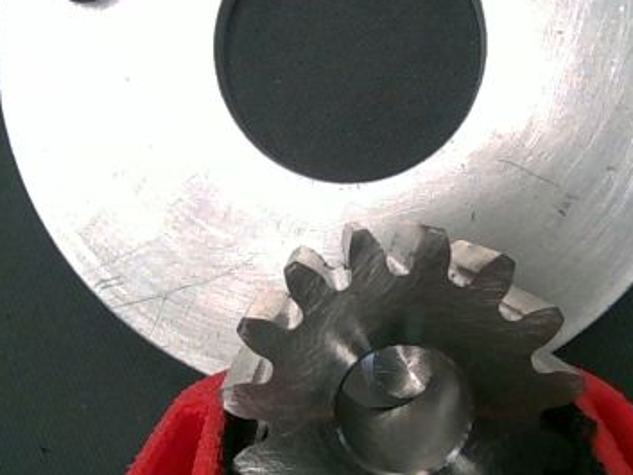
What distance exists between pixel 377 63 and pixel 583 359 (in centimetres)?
6.9

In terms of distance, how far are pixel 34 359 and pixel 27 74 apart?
2.25 inches

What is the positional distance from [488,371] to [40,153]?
9.8cm

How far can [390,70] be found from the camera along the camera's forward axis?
5.19 inches

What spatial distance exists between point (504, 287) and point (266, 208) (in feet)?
0.210

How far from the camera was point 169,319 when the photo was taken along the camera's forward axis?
13.4cm

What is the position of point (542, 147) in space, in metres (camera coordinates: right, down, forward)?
(0.041, -0.016, 0.124)

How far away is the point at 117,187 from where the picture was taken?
5.25 inches

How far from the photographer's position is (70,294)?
140mm

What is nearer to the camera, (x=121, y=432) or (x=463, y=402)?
(x=463, y=402)

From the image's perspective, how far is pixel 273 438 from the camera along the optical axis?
0.078 metres

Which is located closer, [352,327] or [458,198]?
[352,327]

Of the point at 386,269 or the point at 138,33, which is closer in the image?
the point at 386,269

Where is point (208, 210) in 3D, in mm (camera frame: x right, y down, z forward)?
(-20, -5, 132)

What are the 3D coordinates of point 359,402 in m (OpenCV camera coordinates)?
(0.005, 0.020, 0.083)

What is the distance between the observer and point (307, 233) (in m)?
0.130

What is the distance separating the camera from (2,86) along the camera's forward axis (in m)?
0.134

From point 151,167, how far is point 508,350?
8.1 cm

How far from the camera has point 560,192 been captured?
0.124 m

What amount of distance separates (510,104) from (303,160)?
40 millimetres

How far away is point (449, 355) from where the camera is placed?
0.077 meters
